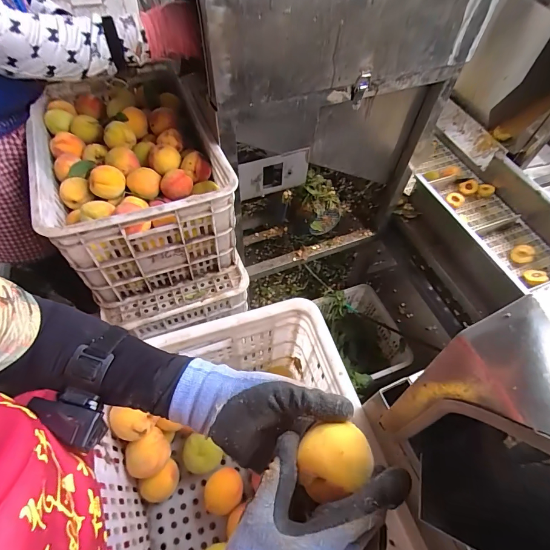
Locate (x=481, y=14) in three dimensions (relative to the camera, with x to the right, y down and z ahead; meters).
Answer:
(0.444, -0.558, 0.734)

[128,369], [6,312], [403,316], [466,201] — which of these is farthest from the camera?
[403,316]

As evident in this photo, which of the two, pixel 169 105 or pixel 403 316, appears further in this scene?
pixel 403 316

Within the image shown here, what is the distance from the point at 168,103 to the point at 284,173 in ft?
1.102

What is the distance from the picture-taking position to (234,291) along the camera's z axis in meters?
0.854

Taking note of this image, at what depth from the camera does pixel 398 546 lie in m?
0.395

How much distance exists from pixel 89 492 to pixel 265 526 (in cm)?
16.3

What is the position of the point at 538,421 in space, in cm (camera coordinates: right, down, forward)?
(12.8, 7.1, 16.7)

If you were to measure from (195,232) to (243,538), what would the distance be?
0.571 meters

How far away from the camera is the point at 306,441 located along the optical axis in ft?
0.932

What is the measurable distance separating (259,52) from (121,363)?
57.3 cm

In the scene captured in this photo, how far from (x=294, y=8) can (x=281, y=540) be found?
0.705 metres

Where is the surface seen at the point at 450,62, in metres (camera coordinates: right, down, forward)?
(0.399, -0.482, 0.777)

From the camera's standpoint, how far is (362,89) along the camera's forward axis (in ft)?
2.432

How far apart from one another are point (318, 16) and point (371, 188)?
748 mm

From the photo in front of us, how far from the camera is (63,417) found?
311 millimetres

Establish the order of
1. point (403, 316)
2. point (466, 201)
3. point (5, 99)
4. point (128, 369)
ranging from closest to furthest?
point (128, 369) → point (5, 99) → point (466, 201) → point (403, 316)

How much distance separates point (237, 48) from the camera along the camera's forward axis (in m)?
0.598

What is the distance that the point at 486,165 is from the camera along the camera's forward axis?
1.372 metres

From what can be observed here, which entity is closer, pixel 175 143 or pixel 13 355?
pixel 13 355

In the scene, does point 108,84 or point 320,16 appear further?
point 108,84

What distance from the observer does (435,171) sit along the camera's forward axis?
4.706 feet

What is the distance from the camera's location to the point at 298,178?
3.072ft
